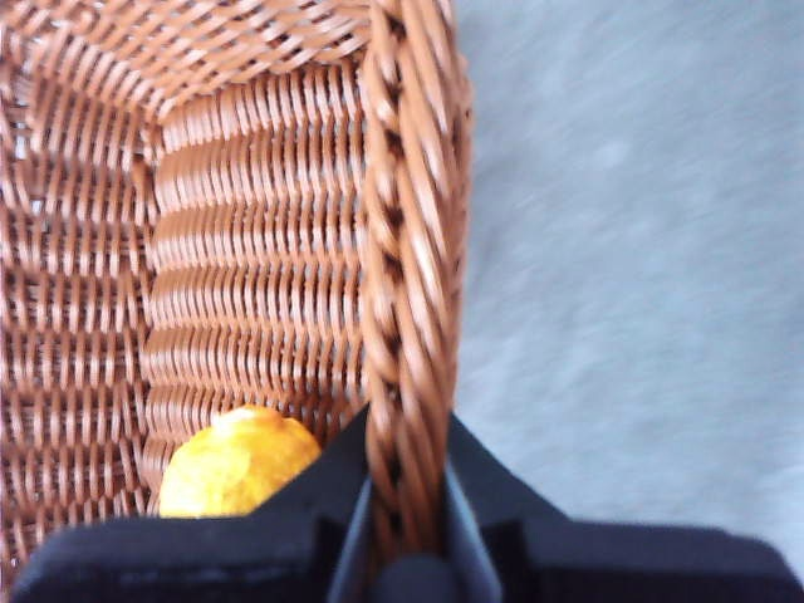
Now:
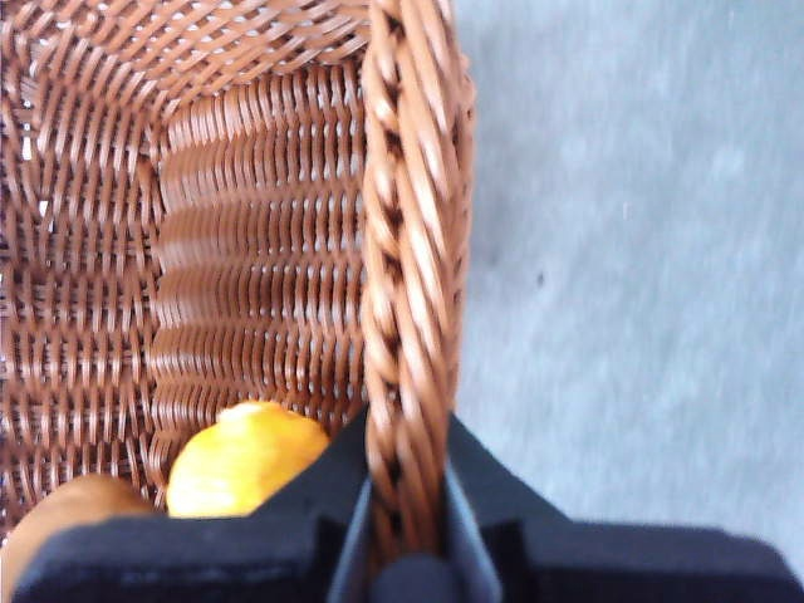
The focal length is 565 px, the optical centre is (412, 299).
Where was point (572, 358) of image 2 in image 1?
[487, 341]
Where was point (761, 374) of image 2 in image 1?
[650, 345]
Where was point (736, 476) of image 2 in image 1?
[633, 440]
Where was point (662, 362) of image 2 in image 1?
[565, 339]
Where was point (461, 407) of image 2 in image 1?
hidden
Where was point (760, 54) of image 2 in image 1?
[640, 49]
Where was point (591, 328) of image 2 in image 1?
[502, 312]
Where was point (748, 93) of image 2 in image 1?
[630, 86]
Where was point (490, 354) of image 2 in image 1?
hidden
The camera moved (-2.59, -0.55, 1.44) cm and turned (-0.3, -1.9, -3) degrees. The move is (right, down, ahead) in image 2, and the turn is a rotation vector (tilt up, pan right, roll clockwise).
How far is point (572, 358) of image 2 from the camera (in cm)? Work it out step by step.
In image 1: (487, 341)
Lens distortion: small
Without the rotation = (487, 341) rotated by (0.3, 1.9, 3) degrees = (504, 343)
Parallax in x = 504 − 572 = -68 px
Pixels from centre = 504 − 412 = 92 px
Depth = (focal length × move right − pixels from centre × move ahead) / parallax = (565 × (-2.59) − 92 × 1.44) / (-68) = (-1463.35 − 132.48) / (-68) = -1595.83 / (-68) = 23.5 cm
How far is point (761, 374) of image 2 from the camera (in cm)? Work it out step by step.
In image 1: (650, 345)
Lens distortion: small
Without the rotation = (650, 345) rotated by (0.3, 1.9, 3) degrees = (670, 356)
Parallax in x = 670 − 761 = -91 px
Pixels from centre = 670 − 412 = 258 px
Depth = (focal length × move right − pixels from centre × move ahead) / parallax = (565 × (-2.59) − 258 × 1.44) / (-91) = (-1463.35 − 371.52) / (-91) = -1834.87 / (-91) = 20.2 cm
